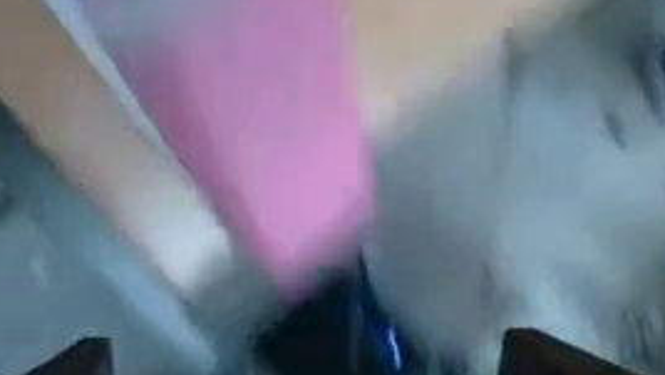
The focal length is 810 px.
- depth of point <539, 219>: 309 centimeters
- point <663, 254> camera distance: 305 centimeters
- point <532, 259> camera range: 308 centimeters
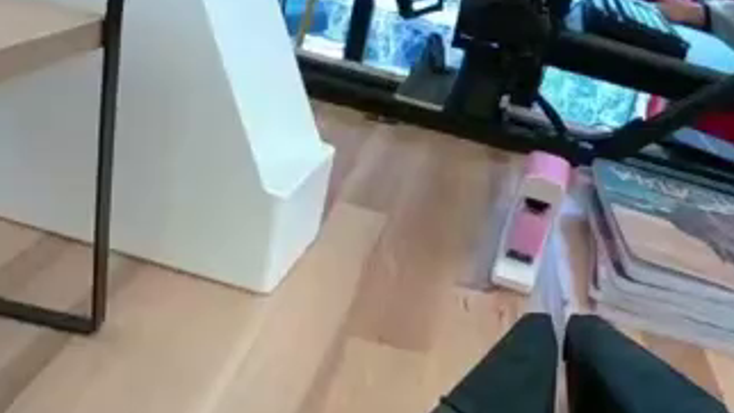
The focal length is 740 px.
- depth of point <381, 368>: 36 centimeters
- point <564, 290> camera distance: 46 centimeters
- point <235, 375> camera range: 34 centimeters
